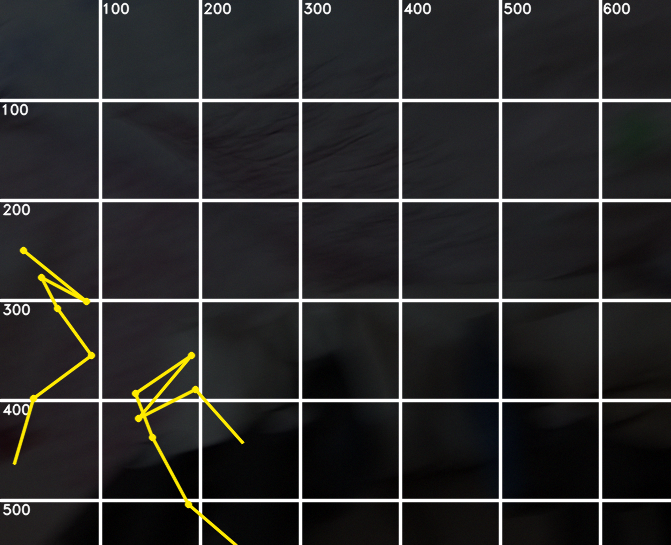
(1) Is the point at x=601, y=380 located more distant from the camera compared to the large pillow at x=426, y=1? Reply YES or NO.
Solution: YES
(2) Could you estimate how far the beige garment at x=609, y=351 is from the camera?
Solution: ~4.9 inches
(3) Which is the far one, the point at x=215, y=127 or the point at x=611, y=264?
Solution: The point at x=611, y=264
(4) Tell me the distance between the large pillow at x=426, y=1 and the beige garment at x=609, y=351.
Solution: ~4.8 inches
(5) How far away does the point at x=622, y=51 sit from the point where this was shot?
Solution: ~4.2 inches
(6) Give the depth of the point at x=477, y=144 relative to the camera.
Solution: ~5.3 inches
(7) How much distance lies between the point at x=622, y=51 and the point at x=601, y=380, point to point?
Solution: ~4.2 inches
